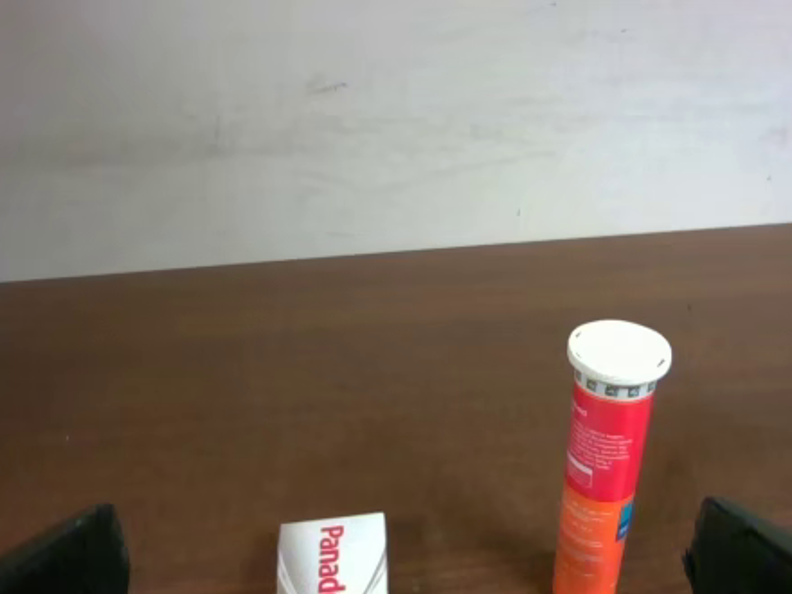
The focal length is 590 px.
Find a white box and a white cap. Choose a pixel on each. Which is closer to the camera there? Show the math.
White box: pixel (330, 549), depth ≈ 26.2 cm
White cap: pixel (618, 351), depth ≈ 20.0 cm
Compare the depths: 20.0 < 26.2
Closer to the camera: white cap
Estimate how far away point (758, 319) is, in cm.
46.7
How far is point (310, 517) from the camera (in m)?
0.32
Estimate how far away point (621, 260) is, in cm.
57.9
